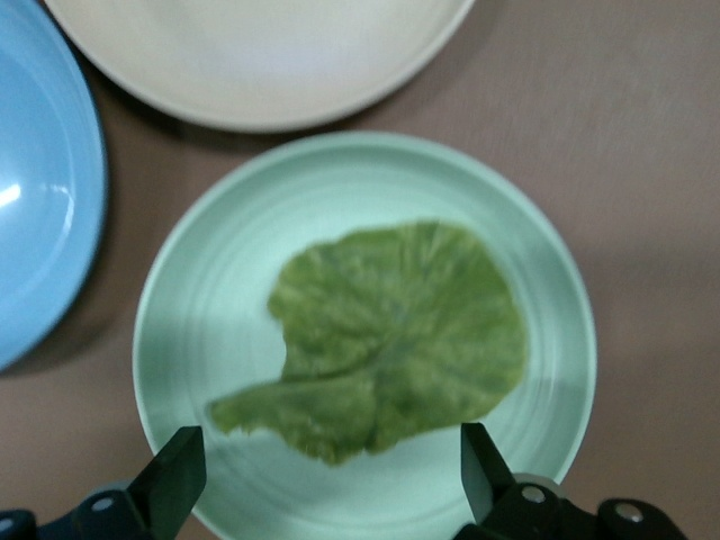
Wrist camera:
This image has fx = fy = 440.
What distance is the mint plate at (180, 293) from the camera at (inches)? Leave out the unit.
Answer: 7.3
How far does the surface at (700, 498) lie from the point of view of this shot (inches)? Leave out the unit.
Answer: 8.3
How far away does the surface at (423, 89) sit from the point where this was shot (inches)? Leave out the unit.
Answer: 7.8
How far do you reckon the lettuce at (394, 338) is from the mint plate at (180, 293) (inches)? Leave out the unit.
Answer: 3.7
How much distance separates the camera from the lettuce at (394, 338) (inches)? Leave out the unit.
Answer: 7.7
